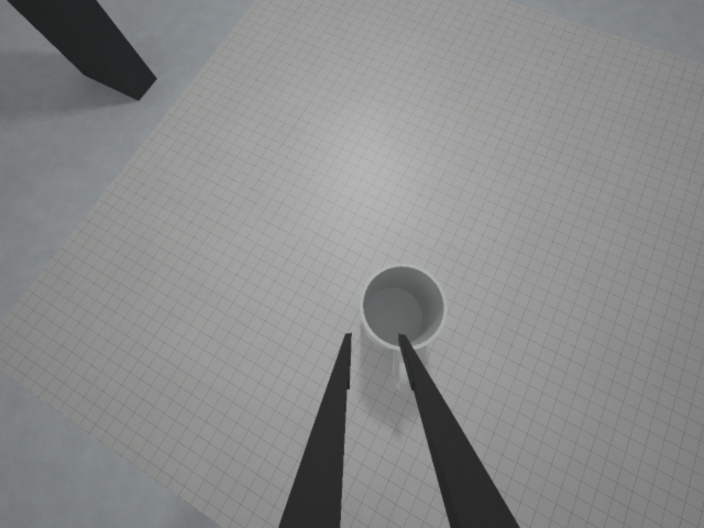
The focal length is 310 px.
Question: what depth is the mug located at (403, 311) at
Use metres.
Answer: Roughly 0.356 metres.

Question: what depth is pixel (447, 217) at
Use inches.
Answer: Roughly 15.3 inches.

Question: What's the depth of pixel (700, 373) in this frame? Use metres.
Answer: Roughly 0.330 metres.

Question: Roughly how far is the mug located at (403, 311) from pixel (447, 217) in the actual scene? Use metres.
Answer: Roughly 0.133 metres.

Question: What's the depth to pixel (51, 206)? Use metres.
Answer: Roughly 1.381 metres.

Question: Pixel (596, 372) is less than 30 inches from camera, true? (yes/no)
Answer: Yes.

